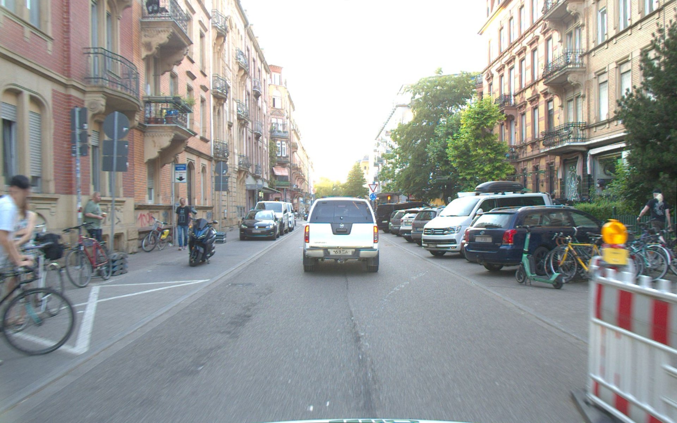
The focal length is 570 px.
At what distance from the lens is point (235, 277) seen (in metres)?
12.8

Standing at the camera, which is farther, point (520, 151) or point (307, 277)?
point (520, 151)

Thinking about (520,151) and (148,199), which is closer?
(148,199)

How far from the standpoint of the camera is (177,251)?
764 inches

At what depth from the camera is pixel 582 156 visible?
2970 centimetres

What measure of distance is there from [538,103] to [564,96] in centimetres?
419

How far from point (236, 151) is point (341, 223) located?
28035mm

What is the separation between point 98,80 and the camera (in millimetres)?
16489

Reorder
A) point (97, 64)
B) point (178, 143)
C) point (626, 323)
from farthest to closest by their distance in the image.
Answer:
point (178, 143) > point (97, 64) > point (626, 323)

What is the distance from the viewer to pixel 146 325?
7.34 metres

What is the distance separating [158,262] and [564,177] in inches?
953

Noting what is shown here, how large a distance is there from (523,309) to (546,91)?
93.8 feet

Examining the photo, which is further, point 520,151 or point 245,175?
point 245,175

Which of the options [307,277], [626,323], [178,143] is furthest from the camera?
[178,143]

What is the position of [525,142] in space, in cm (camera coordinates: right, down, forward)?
(1228, -419, 3852)

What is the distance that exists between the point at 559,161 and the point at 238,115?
21.6 m

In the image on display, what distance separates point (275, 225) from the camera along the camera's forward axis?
2772cm

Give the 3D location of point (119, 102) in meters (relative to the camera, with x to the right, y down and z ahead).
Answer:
(-6.44, -2.90, 16.33)

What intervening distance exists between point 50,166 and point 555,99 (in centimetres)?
2849

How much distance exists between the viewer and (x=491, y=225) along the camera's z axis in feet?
43.1

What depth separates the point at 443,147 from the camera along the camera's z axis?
4313cm

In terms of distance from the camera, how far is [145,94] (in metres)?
20.2

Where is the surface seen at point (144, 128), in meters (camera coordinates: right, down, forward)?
(-6.88, -2.60, 19.64)
